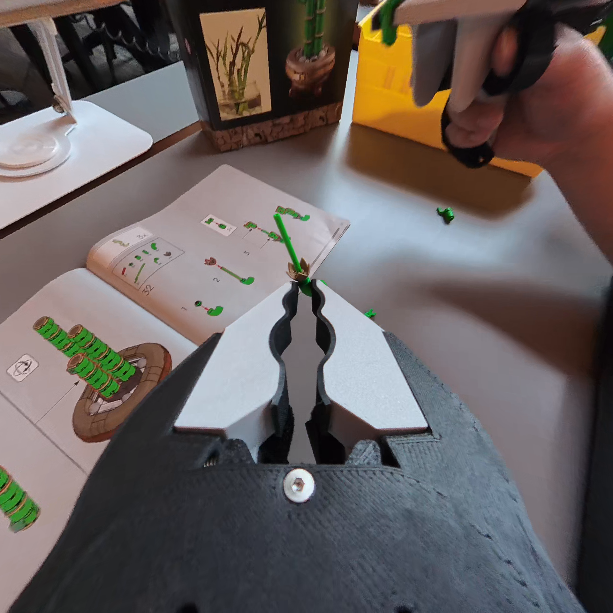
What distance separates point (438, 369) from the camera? 8.3 inches.
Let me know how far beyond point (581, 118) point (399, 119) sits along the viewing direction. 7.0 inches.
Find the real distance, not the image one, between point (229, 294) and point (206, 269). 1.4 inches.
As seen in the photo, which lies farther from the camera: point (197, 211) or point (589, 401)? Point (197, 211).
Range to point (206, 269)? 9.3 inches.
